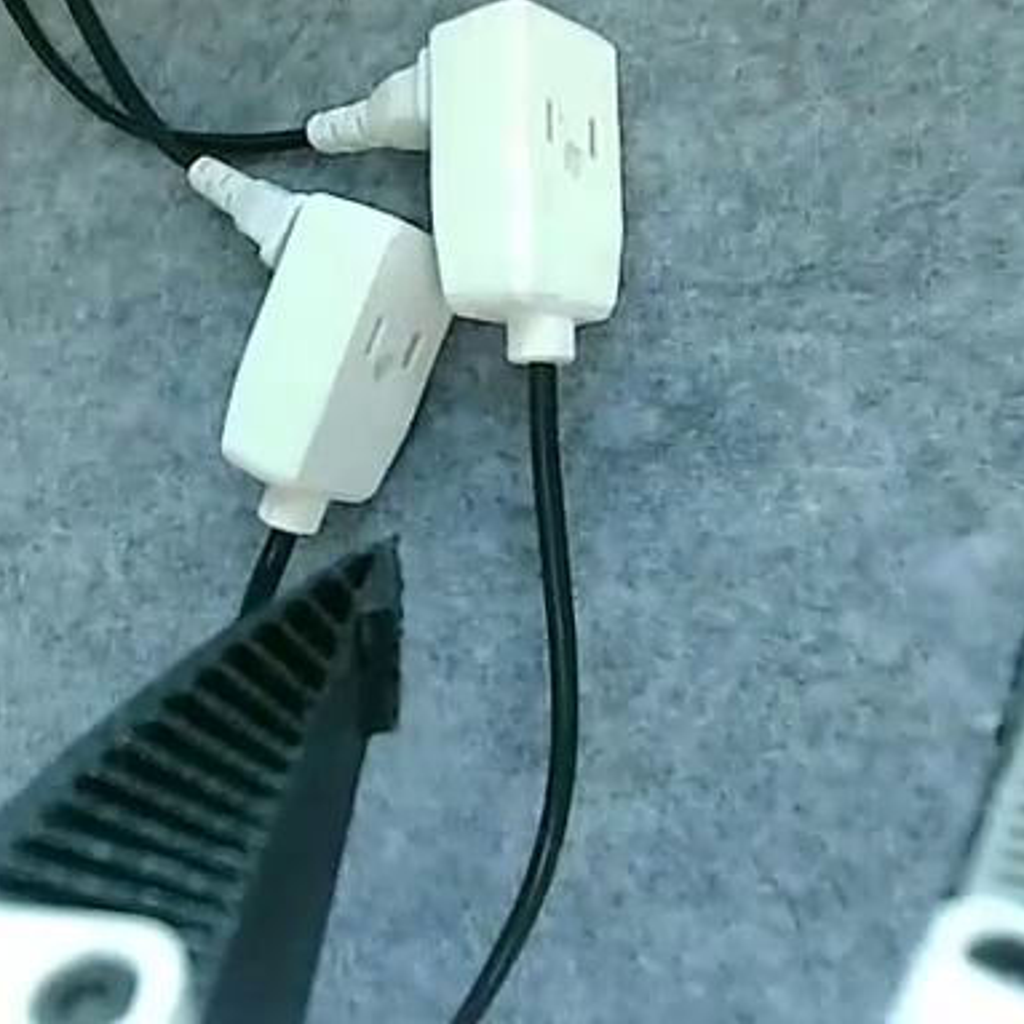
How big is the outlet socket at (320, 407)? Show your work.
Physical size ~ 5.4 cm
Edges: (277, 524), (391, 216)
Size in the image = sqrt((391 - 277)**2 + (524 - 216)**2) = 328 px
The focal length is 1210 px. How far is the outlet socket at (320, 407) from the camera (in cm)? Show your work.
Depth = focal length * physical size / size in the image = 1210 * 5.4 / 328 = 19.9 cm
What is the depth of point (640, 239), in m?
0.213
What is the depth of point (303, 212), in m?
0.192
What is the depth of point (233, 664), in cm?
10.9
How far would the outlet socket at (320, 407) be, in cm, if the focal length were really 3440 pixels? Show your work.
Depth = focal length * physical size / size in the image = 3440 * 5.4 / 328 = 56.6 cm
